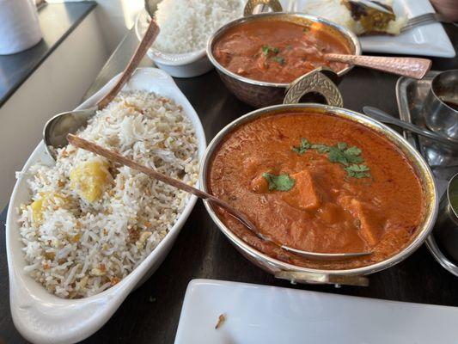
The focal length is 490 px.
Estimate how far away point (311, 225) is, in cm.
33.0
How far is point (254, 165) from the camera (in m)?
0.367
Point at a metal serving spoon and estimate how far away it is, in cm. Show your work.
Location: (201, 195)
Edges: (67, 136), (366, 254)
Apparent span = sqrt((366 - 67)^2 + (254 - 136)^2) = 321 px
Real span ≈ 21.5 cm
Depth = focal length * real span / apparent span = 490 * 21.5 / 321 = 32.8 cm
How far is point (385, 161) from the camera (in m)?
0.370
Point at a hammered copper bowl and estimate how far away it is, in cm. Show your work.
Location: (328, 273)
Edges: (199, 184), (436, 213)
Apparent span = sqrt((436 - 199)^2 + (213 - 184)^2) = 239 px
Real span ≈ 15.4 cm
Depth = focal length * real span / apparent span = 490 * 15.4 / 239 = 31.6 cm
